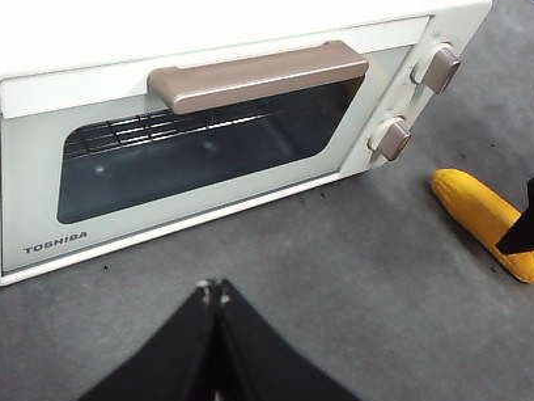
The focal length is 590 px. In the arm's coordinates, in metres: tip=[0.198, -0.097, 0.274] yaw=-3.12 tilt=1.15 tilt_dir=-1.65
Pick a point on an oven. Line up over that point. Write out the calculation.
Oven: pixel (179, 62)
Spot straight below the gripper: below the image
Gap right in the image ≈ -0.004 m
Gap up in the image ≈ 0.192 m
Image right, in the arm's axes = (cos(yaw), sin(yaw)) = (cos(-3.12), sin(-3.12)) = (-1.000, -0.022)
Image up, in the arm's axes = (-sin(yaw), cos(yaw)) = (0.022, -1.000)
Move = gap right × image right + gap up × image up = -0.004 × (-1.000, -0.022) + 0.192 × (0.022, -1.000) = (0.008, -0.192) m
Goal = tip + move = (0.198, -0.097) + (0.008, -0.192) = (0.206, -0.289) m
Length of the move = √(0.008² + (-0.192)²) = 0.192 m
Lined up before moving (within 0.02 m)? 0.192 ≥ 0.02, so no
